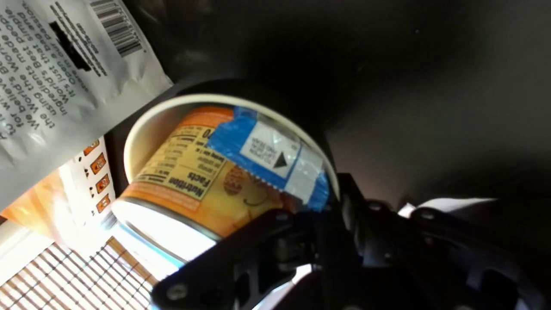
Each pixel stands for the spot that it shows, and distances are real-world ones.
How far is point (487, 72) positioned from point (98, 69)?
210 mm

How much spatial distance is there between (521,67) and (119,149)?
1.045 ft

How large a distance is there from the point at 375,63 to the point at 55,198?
28.9cm

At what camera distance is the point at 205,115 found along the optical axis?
0.485 ft

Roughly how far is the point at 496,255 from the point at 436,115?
0.10 m

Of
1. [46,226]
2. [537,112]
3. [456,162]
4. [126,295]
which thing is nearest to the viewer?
[537,112]

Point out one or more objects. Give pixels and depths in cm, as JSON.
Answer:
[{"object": "tin", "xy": [211, 176], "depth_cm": 13.2}, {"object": "bowl", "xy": [148, 138], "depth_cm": 16.7}, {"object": "bag", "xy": [73, 81], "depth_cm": 17.0}]

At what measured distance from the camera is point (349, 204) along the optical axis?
138 mm

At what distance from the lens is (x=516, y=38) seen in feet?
0.47

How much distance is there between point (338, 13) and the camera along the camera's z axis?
0.16m

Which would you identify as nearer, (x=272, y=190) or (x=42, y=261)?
(x=272, y=190)

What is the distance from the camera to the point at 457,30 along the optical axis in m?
0.15

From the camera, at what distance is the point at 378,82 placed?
0.585 feet

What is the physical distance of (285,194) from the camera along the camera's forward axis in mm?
140

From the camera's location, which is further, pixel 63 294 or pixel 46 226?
pixel 63 294

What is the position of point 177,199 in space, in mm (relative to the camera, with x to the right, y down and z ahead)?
(-40, 17, 127)

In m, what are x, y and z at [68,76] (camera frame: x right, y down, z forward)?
(-0.111, -0.043, 0.168)

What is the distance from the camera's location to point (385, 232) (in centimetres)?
10.2
